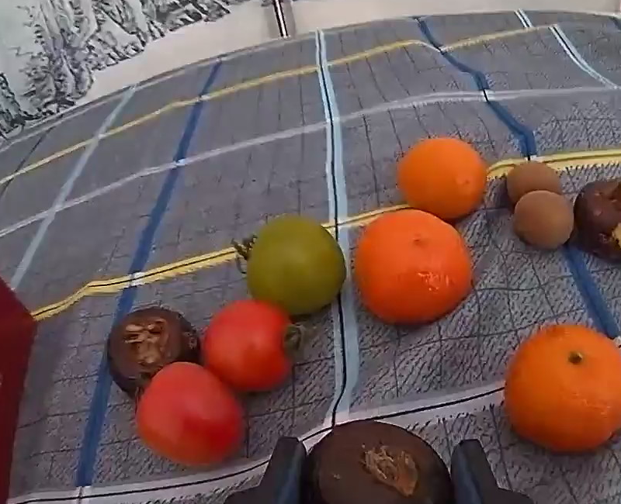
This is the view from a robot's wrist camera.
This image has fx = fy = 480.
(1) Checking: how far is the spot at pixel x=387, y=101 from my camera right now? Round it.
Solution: Roughly 31 centimeters
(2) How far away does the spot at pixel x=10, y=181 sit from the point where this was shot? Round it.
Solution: Roughly 40 centimeters
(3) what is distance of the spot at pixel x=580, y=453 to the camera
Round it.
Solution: Roughly 11 centimeters
